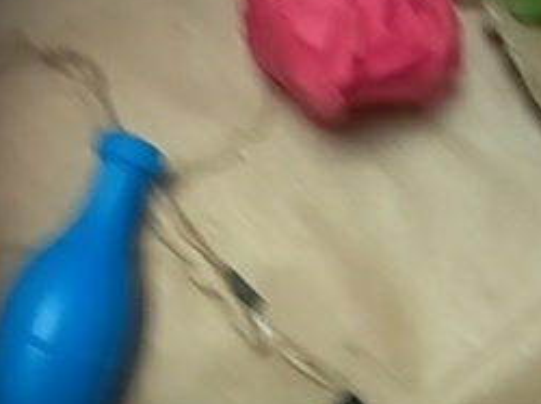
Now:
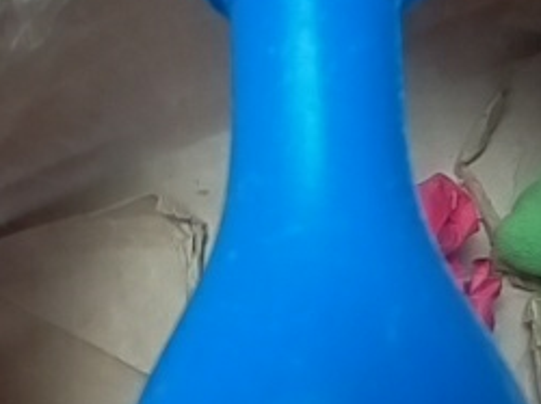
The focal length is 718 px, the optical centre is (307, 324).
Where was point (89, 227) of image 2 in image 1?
out of view
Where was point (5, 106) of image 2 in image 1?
out of view
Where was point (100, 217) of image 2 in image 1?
out of view
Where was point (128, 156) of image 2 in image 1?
out of view
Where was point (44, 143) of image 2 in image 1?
out of view
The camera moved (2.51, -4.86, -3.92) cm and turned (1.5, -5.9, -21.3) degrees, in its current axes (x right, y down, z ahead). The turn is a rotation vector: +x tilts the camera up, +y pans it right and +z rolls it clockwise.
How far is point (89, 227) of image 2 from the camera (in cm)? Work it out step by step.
In image 1: out of view, so can't triangulate
Estimated depth: about 24.7 cm
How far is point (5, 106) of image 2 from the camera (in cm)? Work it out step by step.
In image 1: out of view, so can't triangulate
Estimated depth: about 19.9 cm
